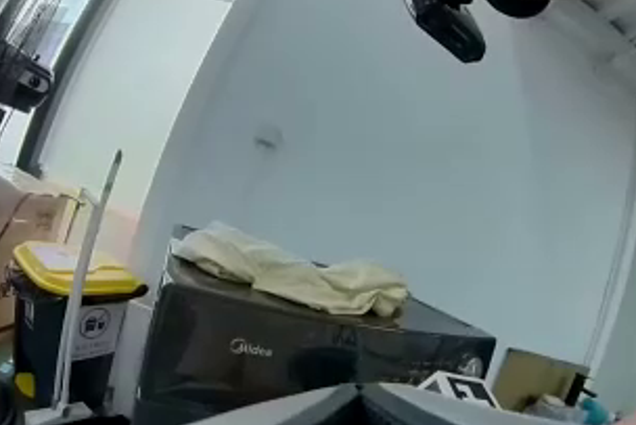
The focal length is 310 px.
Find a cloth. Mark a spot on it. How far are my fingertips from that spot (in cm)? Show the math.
Where the fingertips would meet: pixel (376, 375), depth ≈ 11.0 cm
Cloth: pixel (356, 287), depth ≈ 45.2 cm
Ahead = object depth - fingertip depth = 45.2 - 11.0 = 34.2 cm
Right of the fingertips ≈ -0.6 cm
Down from the fingertips ≈ 3.0 cm
Distance = √(ahead² + right² + down²) = √(34.2² + (-0.6)² + 3.0²) = 34.3 cm
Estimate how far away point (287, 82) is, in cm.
122.3
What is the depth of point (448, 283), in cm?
135.3
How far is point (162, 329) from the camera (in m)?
0.276
